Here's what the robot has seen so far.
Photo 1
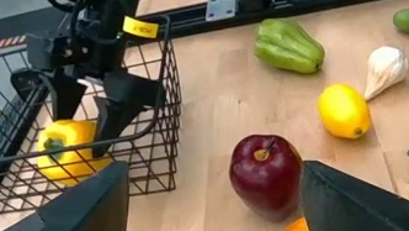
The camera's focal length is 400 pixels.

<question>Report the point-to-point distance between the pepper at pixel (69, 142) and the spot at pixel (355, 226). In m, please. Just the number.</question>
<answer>0.403</answer>
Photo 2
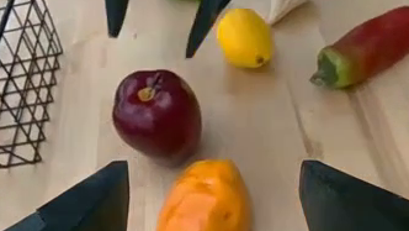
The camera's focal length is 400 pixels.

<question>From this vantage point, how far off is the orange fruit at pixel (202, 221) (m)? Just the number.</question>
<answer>0.257</answer>
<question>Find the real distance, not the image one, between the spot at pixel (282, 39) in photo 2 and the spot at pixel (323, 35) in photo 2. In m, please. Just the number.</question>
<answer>0.041</answer>
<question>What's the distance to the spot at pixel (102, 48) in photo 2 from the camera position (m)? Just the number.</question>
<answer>0.466</answer>
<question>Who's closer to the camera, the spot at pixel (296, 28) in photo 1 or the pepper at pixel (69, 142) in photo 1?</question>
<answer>pepper at pixel (69, 142) in photo 1</answer>
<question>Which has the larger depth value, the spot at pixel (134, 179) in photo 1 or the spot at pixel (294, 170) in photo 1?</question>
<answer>spot at pixel (134, 179) in photo 1</answer>
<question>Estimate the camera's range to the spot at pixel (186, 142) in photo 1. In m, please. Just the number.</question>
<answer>0.511</answer>
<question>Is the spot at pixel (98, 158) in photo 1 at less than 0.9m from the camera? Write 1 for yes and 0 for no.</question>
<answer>1</answer>
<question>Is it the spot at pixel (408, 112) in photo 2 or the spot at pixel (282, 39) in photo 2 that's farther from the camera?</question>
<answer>spot at pixel (282, 39) in photo 2</answer>
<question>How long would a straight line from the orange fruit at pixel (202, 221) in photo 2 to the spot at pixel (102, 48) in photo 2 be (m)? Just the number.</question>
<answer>0.282</answer>
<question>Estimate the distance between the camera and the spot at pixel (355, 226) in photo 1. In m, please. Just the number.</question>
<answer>0.081</answer>
